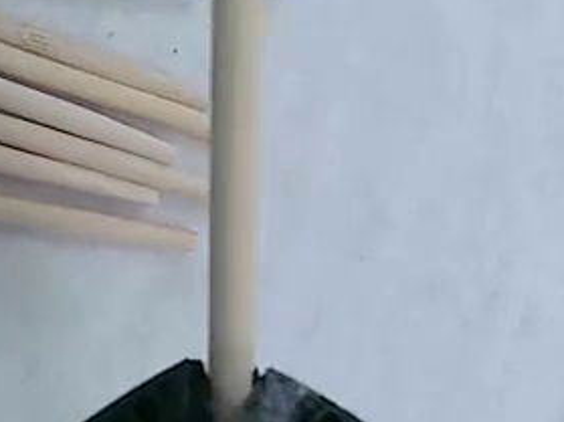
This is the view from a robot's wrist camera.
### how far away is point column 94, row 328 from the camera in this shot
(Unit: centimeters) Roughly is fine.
Maybe 20 centimeters.

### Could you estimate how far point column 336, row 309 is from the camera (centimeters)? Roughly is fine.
Around 21 centimeters.

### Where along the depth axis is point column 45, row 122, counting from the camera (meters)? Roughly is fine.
Close to 0.20 meters.

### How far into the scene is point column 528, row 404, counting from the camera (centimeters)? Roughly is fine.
Its depth is about 22 centimeters.

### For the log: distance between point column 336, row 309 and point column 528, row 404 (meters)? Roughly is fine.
0.05 meters

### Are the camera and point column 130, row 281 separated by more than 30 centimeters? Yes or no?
No.

